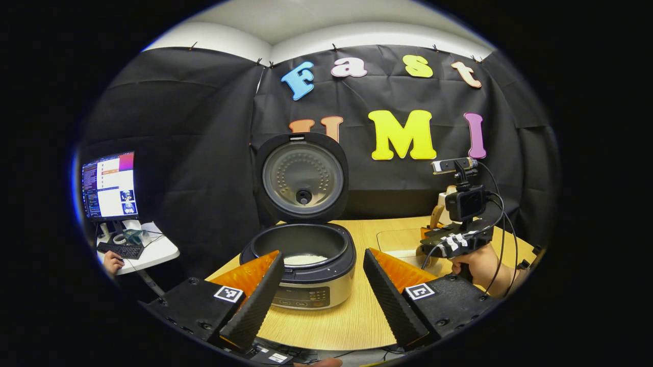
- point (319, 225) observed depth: 14.4 inches
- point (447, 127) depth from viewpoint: 22.9 inches
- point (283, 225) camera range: 14.2 inches
